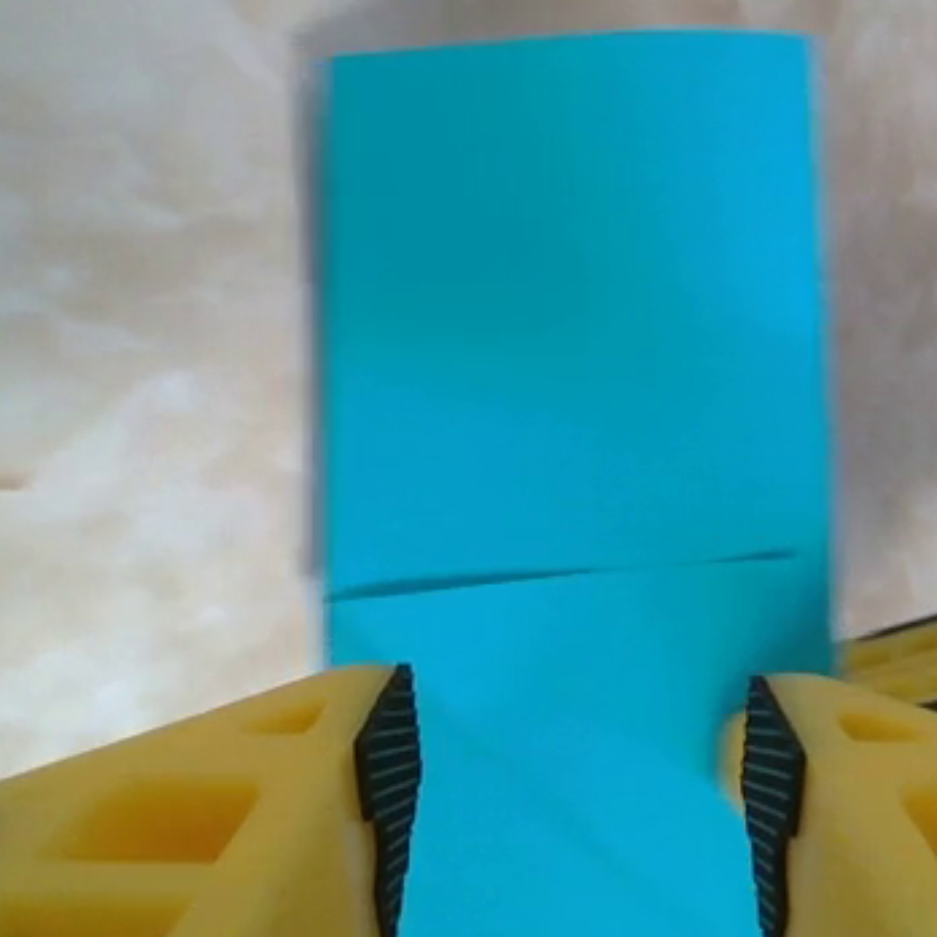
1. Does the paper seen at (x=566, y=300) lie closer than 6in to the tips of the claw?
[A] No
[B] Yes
[B]
